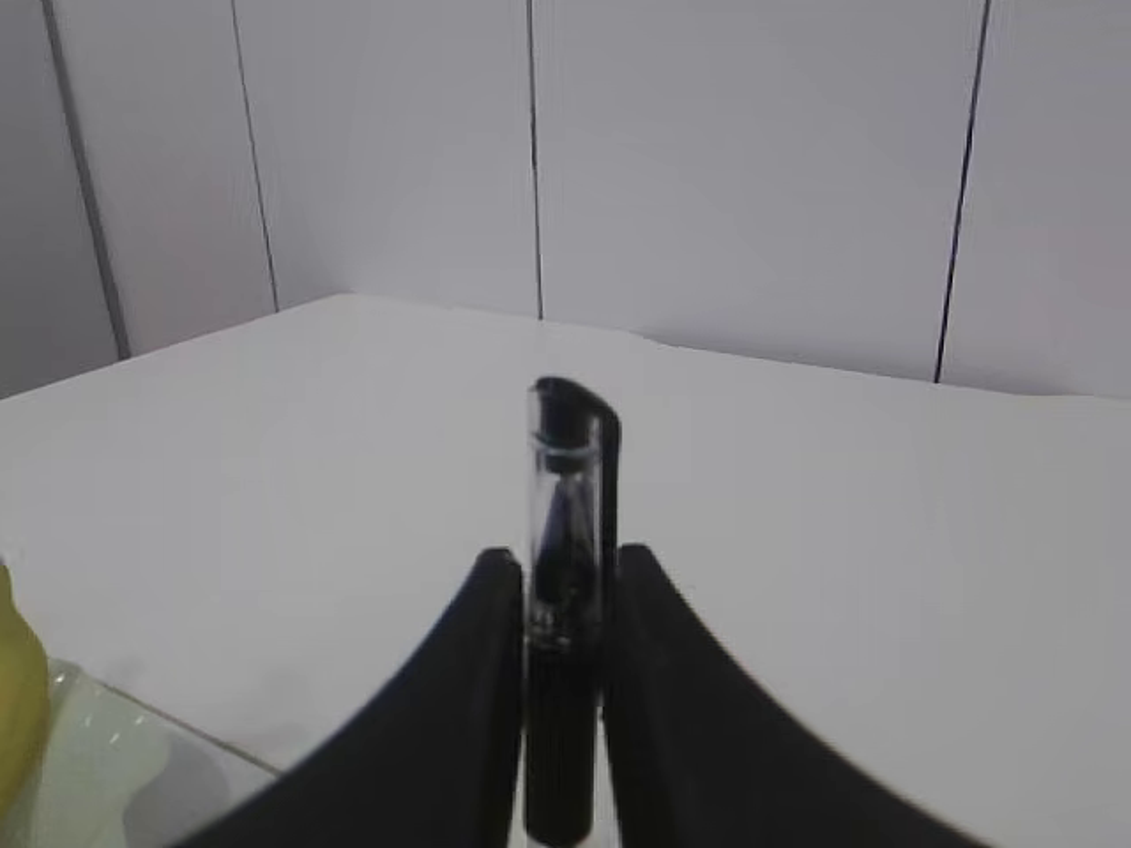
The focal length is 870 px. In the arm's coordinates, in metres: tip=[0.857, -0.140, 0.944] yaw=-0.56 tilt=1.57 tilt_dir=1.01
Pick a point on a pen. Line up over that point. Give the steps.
Pen: at (566, 585)
Spot straight below the gripper: (560, 571)
Gap right in the picture ≈ 0.000 m
Gap up in the picture ≈ -0.012 m
Picture right, in the arm's axes = (cos(yaw), sin(yaw)) = (cos(-0.56), sin(-0.56)) = (0.847, -0.531)
Picture up, in the arm's axes = (-sin(yaw), cos(yaw)) = (0.531, 0.847)
Move = gap right × picture right + gap up × picture up = 0.000 × (0.847, -0.531) + (-0.012) × (0.531, 0.847) = (-0.006, -0.010) m
Goal = tip + move = (0.857, -0.140) + (-0.006, -0.010) = (0.851, -0.150) m
Length of the move = √((-0.006)² + (-0.010)²) = 0.012 m
Lined up before the move (within 0.02 m)? 0.012 < 0.02, so yes
